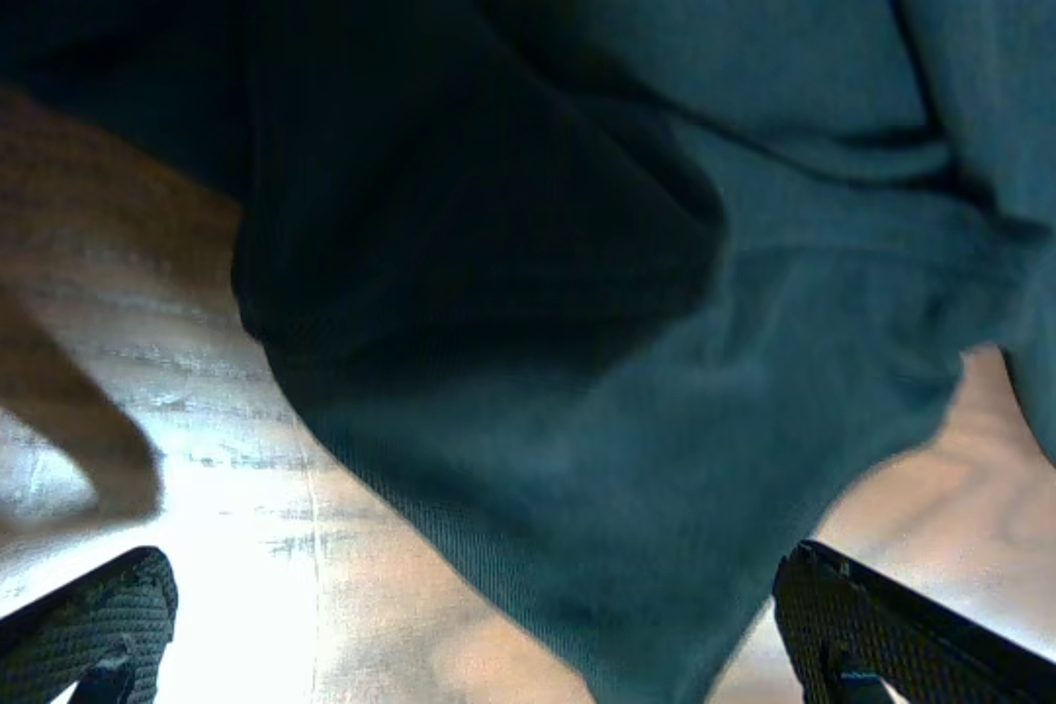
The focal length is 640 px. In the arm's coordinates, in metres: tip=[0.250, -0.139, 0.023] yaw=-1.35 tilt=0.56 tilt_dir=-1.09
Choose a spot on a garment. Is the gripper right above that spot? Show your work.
Garment: at (650, 227)
Where the gripper would land: (376, 472)
Offset right in the picture ≈ 0.061 m
Offset up in the picture ≈ 0.045 m
Picture right, in the arm's axes = (cos(yaw), sin(yaw)) = (cos(-1.35), sin(-1.35)) = (0.219, -0.976)
Picture up, in the arm's axes = (-sin(yaw), cos(yaw)) = (0.976, 0.219)
Move = offset right · picture right + offset up · picture up = 0.061 · (0.219, -0.976) + 0.045 · (0.976, 0.219) = (0.057, -0.050) m
Goal = tip + move = (0.250, -0.139) + (0.057, -0.050) = (0.307, -0.189) m
Distance to move = √(0.057² + (-0.050)²) = 0.076 m
Lined up (within 0.02 m)? 0.076 ≥ 0.02, so no
